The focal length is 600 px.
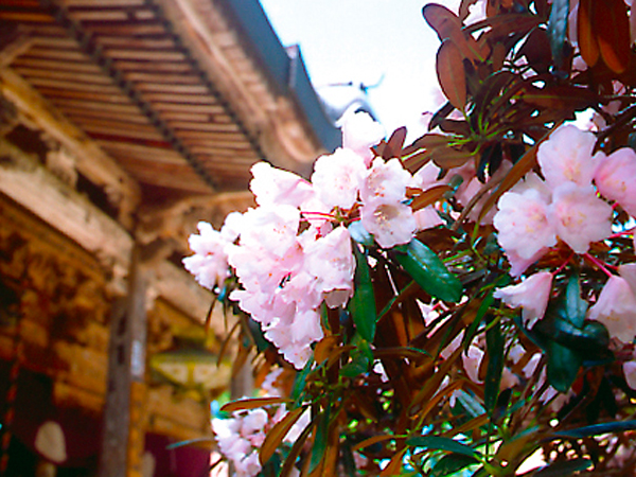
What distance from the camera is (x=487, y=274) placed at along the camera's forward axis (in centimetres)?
68

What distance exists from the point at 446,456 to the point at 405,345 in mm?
140

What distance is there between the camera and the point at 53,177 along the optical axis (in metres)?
3.20

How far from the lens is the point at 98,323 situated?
187 inches

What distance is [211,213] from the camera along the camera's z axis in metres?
4.25

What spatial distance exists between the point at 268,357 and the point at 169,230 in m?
2.84

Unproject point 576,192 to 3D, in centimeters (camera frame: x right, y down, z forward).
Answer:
(22, -4, 52)

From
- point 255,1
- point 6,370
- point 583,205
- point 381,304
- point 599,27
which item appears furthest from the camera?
point 6,370

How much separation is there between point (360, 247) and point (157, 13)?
71.2 inches

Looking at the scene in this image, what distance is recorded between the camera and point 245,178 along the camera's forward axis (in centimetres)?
362

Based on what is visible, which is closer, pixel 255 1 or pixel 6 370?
pixel 255 1

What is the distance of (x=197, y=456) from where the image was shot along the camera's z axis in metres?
5.69

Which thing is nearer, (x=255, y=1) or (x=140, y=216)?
(x=255, y=1)

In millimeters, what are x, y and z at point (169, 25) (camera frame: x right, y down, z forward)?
(-552, -788, 2205)

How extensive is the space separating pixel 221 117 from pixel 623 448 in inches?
84.8

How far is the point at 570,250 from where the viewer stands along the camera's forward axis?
0.60 metres

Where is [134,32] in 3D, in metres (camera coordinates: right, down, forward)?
(-0.71, -0.80, 2.31)

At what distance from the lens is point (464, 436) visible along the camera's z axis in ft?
3.29

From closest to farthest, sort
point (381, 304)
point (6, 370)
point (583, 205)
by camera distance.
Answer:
1. point (583, 205)
2. point (381, 304)
3. point (6, 370)

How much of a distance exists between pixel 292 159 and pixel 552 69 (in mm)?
2853

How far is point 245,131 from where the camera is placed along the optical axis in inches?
117

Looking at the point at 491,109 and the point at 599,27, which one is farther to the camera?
the point at 491,109

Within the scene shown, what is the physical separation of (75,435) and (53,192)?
191 cm
